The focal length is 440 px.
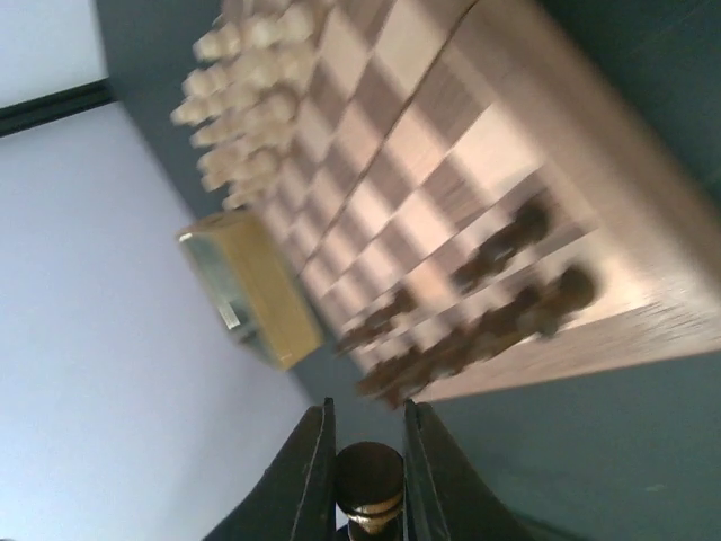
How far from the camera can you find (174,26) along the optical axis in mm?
399

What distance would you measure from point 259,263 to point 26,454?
0.487 m

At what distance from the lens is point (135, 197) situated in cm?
75.6

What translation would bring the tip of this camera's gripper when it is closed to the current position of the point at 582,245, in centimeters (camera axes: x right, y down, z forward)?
(8.2, -4.3, 6.8)

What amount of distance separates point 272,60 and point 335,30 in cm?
4.5

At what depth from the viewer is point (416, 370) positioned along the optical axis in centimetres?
24.1

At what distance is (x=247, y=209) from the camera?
19.29 inches

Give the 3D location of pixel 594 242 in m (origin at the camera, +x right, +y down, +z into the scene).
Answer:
(0.087, -0.011, 0.160)

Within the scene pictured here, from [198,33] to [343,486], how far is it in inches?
15.54

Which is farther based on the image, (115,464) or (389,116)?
(115,464)

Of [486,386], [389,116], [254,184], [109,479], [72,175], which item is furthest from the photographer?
[72,175]

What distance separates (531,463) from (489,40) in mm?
280

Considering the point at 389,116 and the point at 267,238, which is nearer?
the point at 389,116

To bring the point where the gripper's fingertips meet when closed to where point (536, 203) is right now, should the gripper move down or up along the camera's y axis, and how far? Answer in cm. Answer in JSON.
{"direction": "up", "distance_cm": 6.0}

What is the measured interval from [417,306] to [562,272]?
11.1 centimetres

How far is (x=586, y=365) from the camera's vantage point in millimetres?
193

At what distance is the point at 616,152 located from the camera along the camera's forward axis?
143 mm

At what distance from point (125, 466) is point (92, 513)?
7.3cm

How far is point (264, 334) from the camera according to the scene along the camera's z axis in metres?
0.487

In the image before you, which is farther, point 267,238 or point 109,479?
point 109,479

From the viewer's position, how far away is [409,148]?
0.684 ft

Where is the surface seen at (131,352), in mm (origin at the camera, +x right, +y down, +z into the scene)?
(-363, 130, 707)

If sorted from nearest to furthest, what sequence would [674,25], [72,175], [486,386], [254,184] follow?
[674,25] → [486,386] → [254,184] → [72,175]

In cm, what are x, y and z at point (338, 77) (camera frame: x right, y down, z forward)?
(-0.9, -9.8, 22.1)

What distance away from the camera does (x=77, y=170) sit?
0.728 meters

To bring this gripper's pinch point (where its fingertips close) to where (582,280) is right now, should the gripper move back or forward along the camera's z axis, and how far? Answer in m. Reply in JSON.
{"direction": "forward", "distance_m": 0.071}

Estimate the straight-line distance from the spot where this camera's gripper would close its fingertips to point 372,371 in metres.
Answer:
0.272
